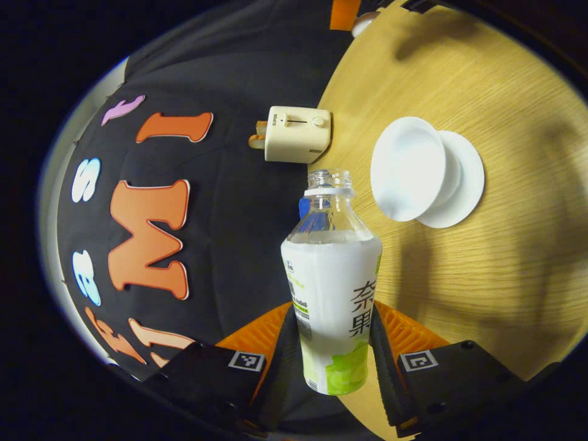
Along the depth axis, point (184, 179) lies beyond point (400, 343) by 20.7 inches.
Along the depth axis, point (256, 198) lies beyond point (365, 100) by 14.3 inches.
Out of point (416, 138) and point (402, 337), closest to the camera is point (402, 337).
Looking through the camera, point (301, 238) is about 3.9 inches away.
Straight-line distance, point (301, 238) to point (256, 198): 22.8 inches.
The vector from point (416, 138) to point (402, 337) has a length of 6.5 inches.
